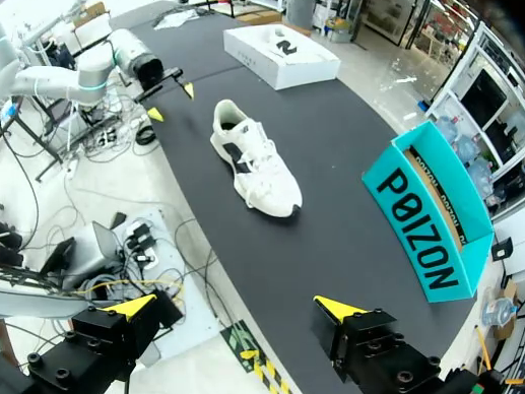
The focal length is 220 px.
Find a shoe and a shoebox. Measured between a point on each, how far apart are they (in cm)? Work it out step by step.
Shoe: pixel (265, 182), depth ≈ 40.8 cm
Shoebox: pixel (285, 58), depth ≈ 64.1 cm
Offset in the image plane ≈ 58.3 cm
Depth offset = 64.1 − 40.8 = 23.3 cm
Distance = √(offset in the image plane² + depth offset²) = √(58.3² + 23.3²) = 62.8 cm
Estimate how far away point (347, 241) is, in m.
0.435
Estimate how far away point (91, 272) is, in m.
0.907
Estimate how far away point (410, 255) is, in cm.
40.2
